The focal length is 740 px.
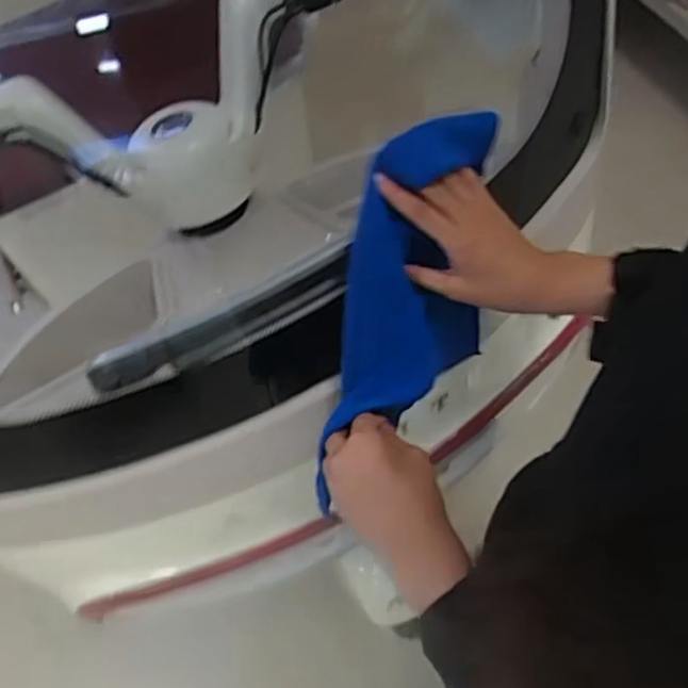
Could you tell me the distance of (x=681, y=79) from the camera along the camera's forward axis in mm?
1910

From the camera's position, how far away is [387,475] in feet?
1.663

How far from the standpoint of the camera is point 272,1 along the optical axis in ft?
2.531

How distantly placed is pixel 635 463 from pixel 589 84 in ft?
1.159

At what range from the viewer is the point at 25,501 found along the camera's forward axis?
0.623m

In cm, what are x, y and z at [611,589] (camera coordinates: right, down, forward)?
(22.1, 20.3, 60.9)

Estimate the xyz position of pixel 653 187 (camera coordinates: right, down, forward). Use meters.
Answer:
(0.814, -0.411, 1.939)

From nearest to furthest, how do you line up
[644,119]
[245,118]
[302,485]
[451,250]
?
[451,250] → [302,485] → [245,118] → [644,119]

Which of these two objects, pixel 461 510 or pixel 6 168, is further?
pixel 461 510

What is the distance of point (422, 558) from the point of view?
0.472 meters

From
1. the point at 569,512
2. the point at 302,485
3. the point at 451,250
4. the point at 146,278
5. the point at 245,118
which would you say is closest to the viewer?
the point at 451,250

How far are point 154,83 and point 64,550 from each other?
113.0 cm

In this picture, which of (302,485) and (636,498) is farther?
(302,485)

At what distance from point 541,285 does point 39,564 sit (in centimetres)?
52.8

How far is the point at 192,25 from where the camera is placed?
1.411 meters

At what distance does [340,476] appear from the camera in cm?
51.4

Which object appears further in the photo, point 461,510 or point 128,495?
point 461,510

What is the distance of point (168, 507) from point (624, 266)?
0.447 meters

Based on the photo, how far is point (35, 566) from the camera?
701 mm

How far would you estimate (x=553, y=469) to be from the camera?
647mm

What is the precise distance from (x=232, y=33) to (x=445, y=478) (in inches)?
21.78

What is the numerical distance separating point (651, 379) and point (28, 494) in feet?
1.755

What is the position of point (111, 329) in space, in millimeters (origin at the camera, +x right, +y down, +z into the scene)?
(-288, -18, 911)
